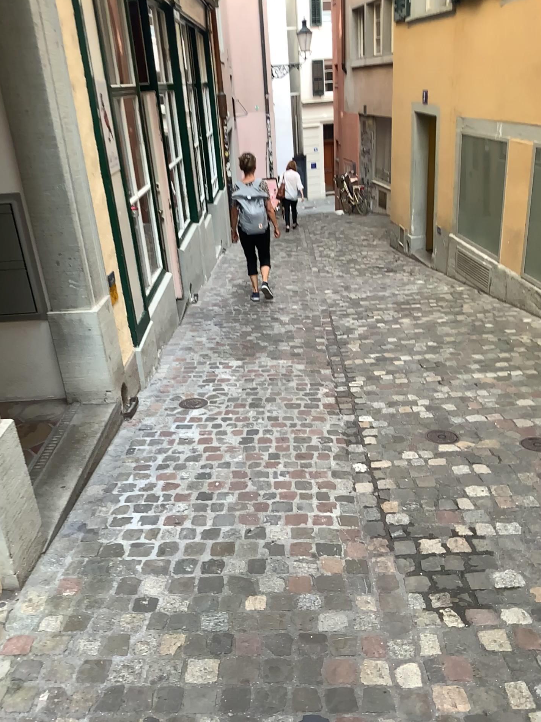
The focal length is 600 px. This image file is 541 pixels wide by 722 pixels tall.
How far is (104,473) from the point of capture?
3135mm

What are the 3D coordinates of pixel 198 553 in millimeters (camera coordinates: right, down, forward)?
(-293, 786, 2476)

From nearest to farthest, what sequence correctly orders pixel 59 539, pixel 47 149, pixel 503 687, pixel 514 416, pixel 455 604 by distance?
pixel 503 687
pixel 455 604
pixel 59 539
pixel 47 149
pixel 514 416

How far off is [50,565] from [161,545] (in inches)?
17.2

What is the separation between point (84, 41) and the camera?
10.9 feet

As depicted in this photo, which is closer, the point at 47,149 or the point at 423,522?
the point at 423,522

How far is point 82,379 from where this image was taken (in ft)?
11.7

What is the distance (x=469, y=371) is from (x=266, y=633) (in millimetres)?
2971

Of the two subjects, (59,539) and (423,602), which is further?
(59,539)

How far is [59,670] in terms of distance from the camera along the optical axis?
6.26ft

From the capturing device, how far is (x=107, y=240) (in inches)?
141

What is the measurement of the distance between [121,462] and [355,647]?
1719 millimetres

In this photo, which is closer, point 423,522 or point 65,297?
point 423,522

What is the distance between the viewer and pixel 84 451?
320 cm

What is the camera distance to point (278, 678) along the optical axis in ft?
6.10

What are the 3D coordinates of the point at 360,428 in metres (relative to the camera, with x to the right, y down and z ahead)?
(0.54, 0.40, 3.62)

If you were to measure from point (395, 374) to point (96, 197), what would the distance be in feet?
7.95

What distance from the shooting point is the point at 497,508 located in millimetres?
2697

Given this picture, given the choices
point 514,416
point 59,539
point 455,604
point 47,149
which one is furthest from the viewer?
point 514,416

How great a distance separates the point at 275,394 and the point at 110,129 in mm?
1981

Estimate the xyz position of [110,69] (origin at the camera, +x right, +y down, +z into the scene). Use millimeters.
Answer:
(-949, -1727, 3554)

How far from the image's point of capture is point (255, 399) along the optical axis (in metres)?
4.09

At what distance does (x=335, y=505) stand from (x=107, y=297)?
1766mm
